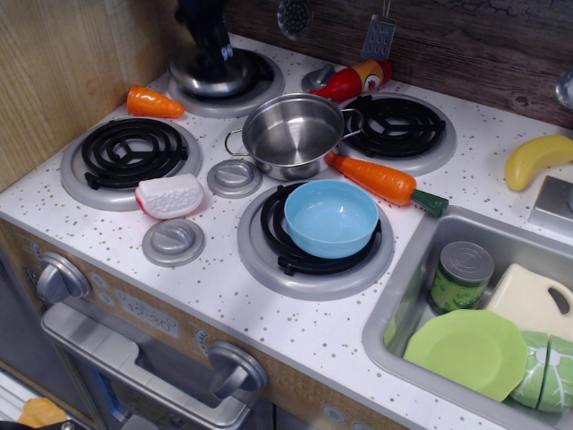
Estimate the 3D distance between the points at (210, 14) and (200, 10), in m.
0.013
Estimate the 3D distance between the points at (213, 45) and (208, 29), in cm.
3.2
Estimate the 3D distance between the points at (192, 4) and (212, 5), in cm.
2.0
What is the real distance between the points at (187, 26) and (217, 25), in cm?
6.6
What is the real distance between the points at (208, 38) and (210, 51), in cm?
1.7
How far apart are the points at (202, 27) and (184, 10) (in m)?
0.022
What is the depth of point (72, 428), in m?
0.267
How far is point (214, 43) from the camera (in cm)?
53.2
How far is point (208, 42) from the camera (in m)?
0.527
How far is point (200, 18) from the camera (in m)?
0.503
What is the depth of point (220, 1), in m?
0.507
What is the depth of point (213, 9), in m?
0.504
